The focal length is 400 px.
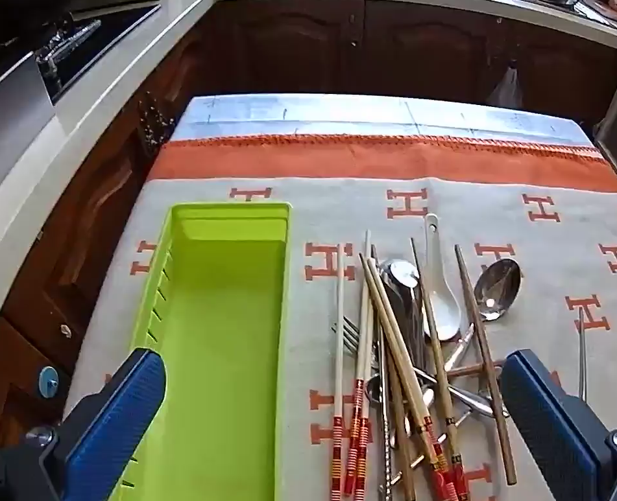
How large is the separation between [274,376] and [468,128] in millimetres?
444

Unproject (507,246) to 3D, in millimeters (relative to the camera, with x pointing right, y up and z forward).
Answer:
(211, 3, 387)

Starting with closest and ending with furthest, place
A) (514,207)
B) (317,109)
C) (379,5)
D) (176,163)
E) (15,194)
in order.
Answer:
(15,194), (514,207), (176,163), (317,109), (379,5)

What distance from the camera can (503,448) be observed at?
0.826 ft

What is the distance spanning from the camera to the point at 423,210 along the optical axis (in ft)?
1.376

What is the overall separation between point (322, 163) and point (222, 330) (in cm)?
23.9

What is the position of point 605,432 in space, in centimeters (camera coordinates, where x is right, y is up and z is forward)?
(6.4, -4.1, 6.3)

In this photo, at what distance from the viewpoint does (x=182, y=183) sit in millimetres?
452

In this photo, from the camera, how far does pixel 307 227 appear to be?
40.6 cm

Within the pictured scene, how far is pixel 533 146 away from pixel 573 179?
8.2 cm

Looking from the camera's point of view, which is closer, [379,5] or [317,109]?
[317,109]

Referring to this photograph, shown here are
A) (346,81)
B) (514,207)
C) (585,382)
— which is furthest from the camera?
(346,81)

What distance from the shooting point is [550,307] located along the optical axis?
337 mm

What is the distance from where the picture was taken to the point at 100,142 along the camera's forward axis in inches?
17.86

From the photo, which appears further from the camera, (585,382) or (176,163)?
(176,163)

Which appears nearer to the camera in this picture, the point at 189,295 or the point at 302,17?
the point at 189,295

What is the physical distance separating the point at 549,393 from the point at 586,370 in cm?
29.9

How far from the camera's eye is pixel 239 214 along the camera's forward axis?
0.372 metres

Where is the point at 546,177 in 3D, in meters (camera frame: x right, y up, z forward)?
(0.318, 0.097, 0.461)

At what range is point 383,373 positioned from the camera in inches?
11.58

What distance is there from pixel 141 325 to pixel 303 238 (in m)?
0.181

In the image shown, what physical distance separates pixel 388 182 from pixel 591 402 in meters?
0.322

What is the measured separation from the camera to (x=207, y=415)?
28.3 cm
